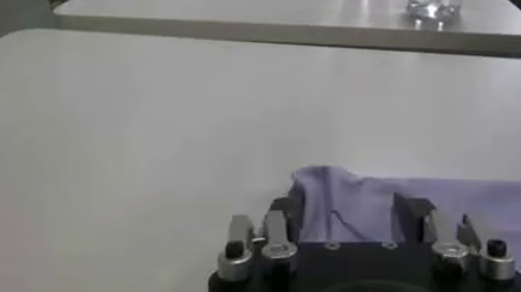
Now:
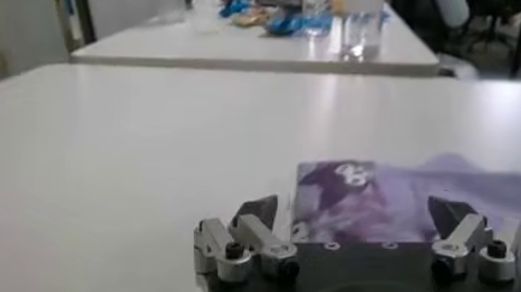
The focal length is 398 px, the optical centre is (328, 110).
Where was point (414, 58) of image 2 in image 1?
[511, 27]
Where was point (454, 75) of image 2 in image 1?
hidden
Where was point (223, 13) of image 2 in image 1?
out of view
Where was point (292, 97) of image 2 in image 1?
[367, 94]
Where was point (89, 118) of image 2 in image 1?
[75, 134]
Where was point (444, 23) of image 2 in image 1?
out of view
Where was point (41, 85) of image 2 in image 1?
[7, 67]
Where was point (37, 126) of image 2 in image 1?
out of view
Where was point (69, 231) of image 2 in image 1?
out of view
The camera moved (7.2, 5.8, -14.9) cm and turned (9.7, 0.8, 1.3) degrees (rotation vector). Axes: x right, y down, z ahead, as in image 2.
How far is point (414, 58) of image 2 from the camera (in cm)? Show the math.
Same point in image 1: (511, 27)
Lens distortion: small
Without the rotation = (511, 27) rotated by (-9.7, -0.8, -1.3) degrees = (499, 92)
Parallax in x = 499 − 414 = 85 px
Pixels from centre = 499 − 328 = 171 px
Depth = (focal length × move right − pixels from centre × move ahead) / parallax = (398 × 7.2 − 171 × (-14.9)) / 85 = (2865.6 − (-2547.9)) / 85 = 5413.5 / 85 = 63.7 cm
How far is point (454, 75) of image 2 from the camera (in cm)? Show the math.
Same point in image 1: hidden, so can't triangulate
Depth by eye ≈ 220.5 cm
